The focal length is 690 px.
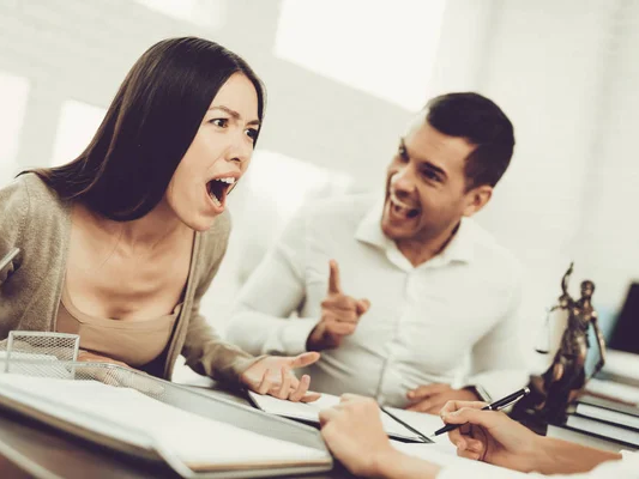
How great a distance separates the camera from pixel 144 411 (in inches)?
26.0

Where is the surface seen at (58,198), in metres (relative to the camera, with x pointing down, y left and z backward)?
(-0.07, 0.44, -1.15)

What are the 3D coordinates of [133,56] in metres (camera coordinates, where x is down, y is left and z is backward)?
(-0.51, 0.52, -1.93)

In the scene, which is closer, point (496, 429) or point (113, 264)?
point (496, 429)

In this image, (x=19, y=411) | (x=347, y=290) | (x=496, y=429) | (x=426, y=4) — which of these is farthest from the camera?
(x=426, y=4)

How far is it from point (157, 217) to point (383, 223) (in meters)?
0.76

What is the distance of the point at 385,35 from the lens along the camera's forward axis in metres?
2.80

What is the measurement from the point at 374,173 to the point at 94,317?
1755 mm

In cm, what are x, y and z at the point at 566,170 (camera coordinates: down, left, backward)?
(-31, -110, -305)

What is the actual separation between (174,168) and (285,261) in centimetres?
80

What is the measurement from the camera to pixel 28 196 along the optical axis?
1112 millimetres

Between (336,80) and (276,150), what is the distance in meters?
0.40

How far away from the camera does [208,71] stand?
1.14 metres

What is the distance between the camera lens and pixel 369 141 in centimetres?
270

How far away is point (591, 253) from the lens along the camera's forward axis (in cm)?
305

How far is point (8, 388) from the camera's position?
0.60 meters

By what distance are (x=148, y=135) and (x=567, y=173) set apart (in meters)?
2.37

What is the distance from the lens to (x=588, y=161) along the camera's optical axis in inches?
120

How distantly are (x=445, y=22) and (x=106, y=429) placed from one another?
9.36ft

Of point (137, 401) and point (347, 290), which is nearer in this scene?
point (137, 401)

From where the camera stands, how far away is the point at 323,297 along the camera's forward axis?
1853 millimetres

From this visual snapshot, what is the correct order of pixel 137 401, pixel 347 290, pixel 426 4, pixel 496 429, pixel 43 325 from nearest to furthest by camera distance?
pixel 137 401 → pixel 496 429 → pixel 43 325 → pixel 347 290 → pixel 426 4

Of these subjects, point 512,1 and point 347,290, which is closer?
point 347,290
